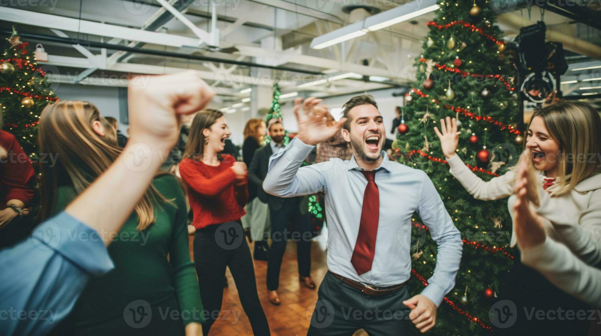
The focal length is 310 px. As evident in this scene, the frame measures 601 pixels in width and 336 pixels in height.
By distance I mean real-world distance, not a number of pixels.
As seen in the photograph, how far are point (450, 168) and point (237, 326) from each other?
7.51 feet

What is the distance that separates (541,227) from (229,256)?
195 cm

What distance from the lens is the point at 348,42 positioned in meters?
8.64

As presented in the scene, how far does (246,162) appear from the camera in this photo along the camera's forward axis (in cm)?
452

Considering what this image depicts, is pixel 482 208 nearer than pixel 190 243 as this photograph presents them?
Yes

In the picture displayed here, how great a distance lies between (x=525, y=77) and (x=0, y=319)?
4.61 m

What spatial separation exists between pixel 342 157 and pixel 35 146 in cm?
335

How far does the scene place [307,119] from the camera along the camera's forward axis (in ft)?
5.10

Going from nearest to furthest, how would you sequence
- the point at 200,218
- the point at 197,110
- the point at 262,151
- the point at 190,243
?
the point at 197,110, the point at 200,218, the point at 262,151, the point at 190,243

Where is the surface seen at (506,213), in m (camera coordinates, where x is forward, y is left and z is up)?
(2.39, -1.58, -0.35)

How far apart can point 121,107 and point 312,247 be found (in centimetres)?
1065

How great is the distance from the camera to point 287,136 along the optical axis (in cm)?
454

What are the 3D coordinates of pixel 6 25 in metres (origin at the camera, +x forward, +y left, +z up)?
(6.59, 6.23, 3.02)

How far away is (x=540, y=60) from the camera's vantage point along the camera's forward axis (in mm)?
3484

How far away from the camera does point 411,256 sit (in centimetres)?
250

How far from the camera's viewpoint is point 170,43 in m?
5.93

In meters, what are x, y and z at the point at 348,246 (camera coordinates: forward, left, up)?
(1.63, -0.25, -0.41)

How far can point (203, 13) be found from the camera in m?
6.87

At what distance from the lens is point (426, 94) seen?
2.58 metres

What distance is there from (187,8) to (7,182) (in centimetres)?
446

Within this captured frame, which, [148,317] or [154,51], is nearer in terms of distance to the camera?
[148,317]

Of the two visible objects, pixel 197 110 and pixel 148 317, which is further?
pixel 148 317

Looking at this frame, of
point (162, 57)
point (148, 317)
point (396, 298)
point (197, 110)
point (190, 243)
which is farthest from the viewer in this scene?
point (162, 57)
